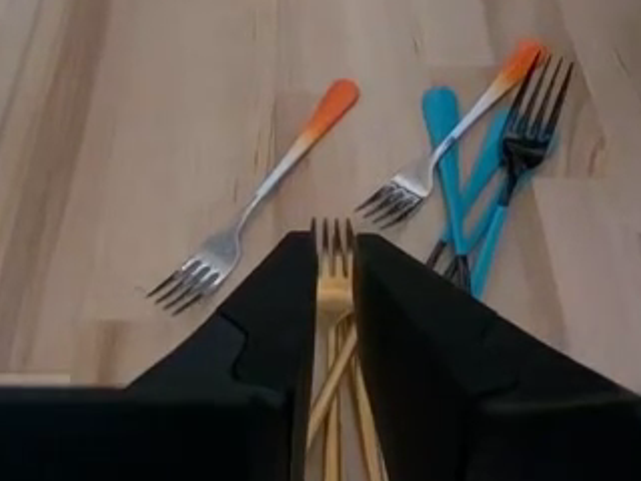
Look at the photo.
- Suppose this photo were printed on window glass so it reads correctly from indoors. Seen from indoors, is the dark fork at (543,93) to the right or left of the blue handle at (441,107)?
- Right.
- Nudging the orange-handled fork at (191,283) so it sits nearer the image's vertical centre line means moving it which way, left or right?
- Right.
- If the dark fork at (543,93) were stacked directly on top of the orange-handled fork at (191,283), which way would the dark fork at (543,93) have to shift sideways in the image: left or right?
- Left.
